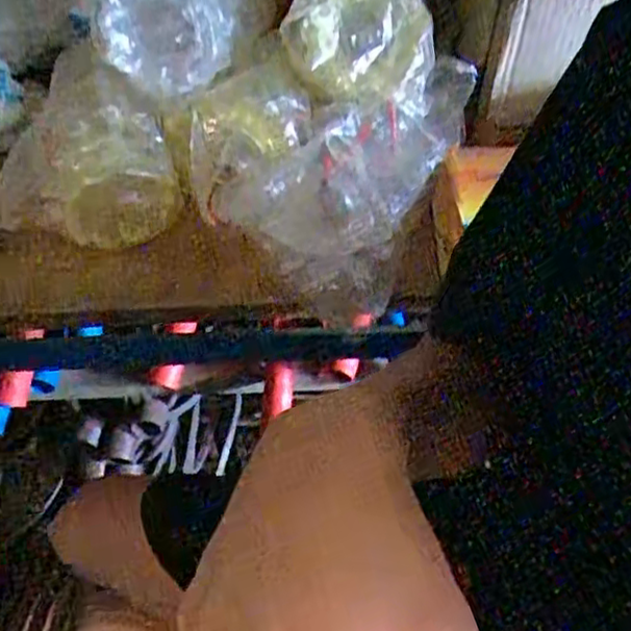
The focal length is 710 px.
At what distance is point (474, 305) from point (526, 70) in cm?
24.6

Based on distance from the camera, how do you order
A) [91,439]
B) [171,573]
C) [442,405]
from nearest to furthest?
[442,405] → [91,439] → [171,573]

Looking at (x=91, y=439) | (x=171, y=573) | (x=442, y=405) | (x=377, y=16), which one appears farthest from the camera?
(x=171, y=573)

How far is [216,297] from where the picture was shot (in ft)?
1.74

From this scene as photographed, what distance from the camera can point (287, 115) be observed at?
19.91 inches

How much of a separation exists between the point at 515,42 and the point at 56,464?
711mm

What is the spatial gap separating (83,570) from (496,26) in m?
0.84

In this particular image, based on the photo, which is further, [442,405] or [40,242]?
[40,242]

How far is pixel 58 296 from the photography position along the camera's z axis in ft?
1.81

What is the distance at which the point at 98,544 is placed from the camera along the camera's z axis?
96.2 centimetres

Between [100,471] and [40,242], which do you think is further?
[100,471]

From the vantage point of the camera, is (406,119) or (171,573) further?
(171,573)

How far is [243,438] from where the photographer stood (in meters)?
1.01

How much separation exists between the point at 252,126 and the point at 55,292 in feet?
0.65

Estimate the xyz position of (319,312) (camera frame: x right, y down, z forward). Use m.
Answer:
(0.003, -0.002, 0.517)

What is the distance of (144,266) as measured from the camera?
53.5 centimetres

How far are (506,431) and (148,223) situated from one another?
30.0cm

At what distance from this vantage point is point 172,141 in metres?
0.50

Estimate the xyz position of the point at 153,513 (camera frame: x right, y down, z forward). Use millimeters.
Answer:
(-222, 272, 984)

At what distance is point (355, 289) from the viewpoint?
0.51 metres

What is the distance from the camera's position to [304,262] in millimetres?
489

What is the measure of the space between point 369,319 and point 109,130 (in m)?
0.23

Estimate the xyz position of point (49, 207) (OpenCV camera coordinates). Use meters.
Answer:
(-0.190, -0.077, 0.510)
